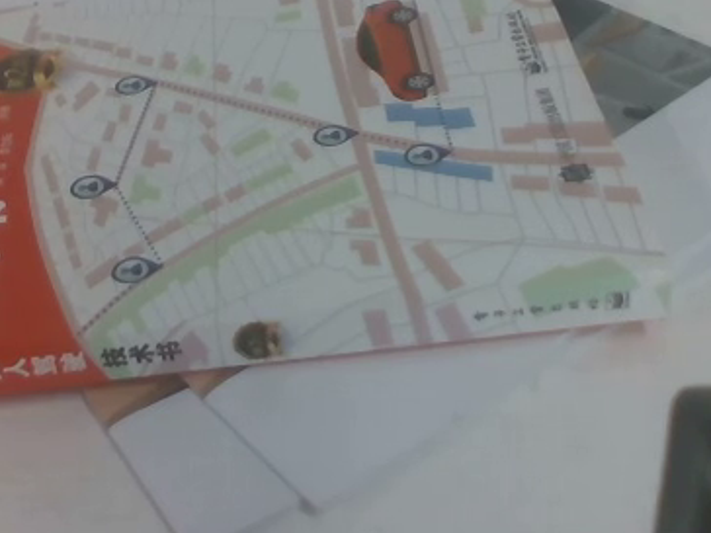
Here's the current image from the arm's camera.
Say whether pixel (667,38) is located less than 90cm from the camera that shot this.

Yes

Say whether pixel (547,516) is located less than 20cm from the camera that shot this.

No

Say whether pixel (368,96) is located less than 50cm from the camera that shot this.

Yes

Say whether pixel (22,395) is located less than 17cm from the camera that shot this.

No

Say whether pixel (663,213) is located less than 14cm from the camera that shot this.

No

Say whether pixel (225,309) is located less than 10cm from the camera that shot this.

No

